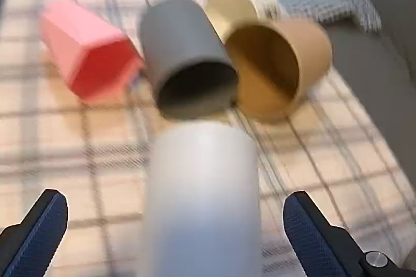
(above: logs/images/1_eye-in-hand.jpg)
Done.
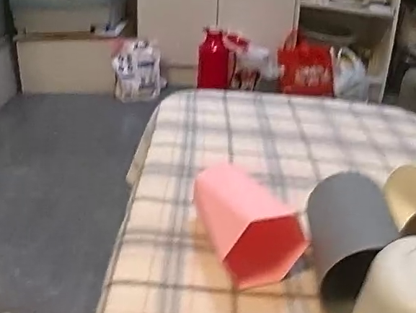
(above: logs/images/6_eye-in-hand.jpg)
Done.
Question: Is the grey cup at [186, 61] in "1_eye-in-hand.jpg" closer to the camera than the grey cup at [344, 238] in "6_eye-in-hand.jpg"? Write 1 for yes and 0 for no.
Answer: 1

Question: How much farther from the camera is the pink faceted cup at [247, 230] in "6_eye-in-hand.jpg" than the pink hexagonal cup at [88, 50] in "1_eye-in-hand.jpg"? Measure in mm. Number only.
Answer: 68

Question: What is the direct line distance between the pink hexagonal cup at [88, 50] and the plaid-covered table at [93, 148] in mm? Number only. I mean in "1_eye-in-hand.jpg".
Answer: 75

